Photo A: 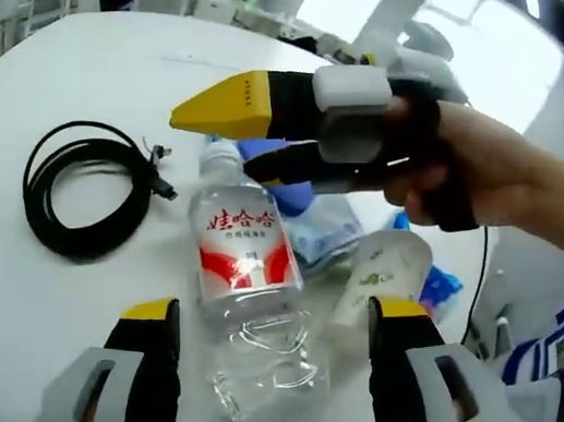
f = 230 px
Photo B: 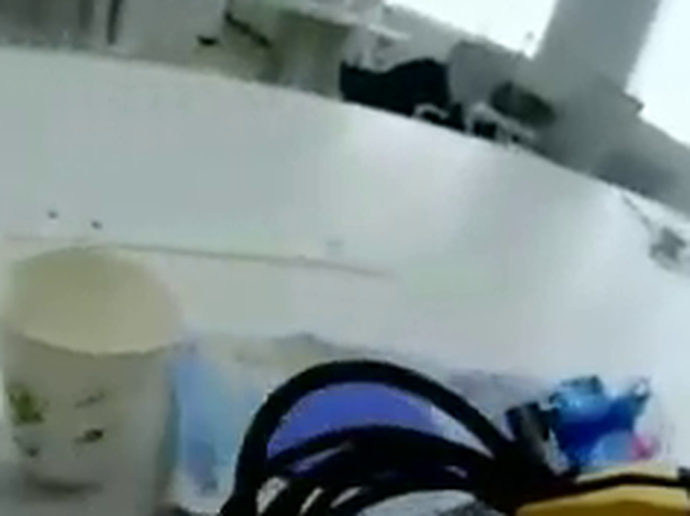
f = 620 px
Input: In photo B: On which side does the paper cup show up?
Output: left
